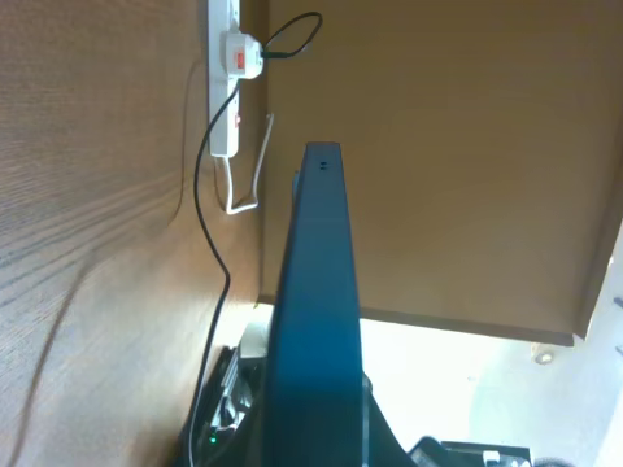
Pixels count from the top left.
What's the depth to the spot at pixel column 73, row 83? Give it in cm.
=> 27.2
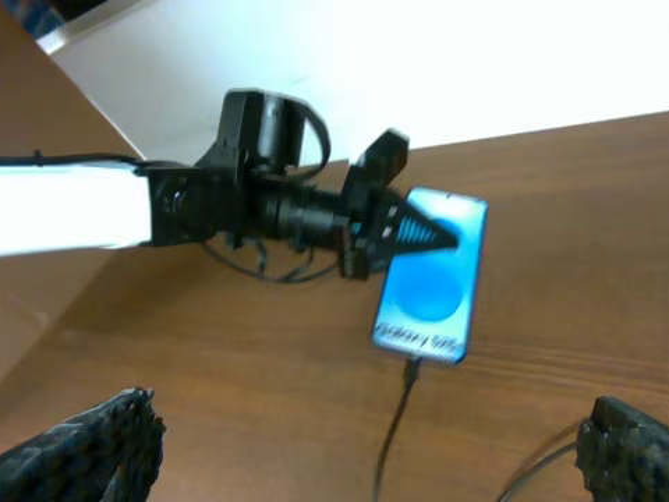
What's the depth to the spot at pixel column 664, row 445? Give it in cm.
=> 6.7
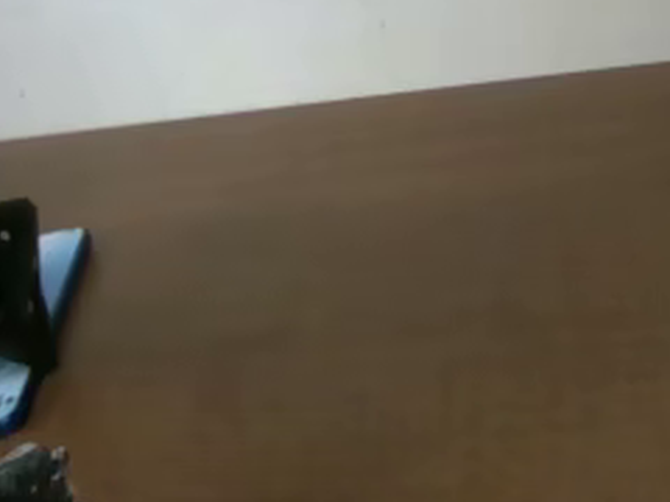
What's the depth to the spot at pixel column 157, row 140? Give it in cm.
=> 64.8
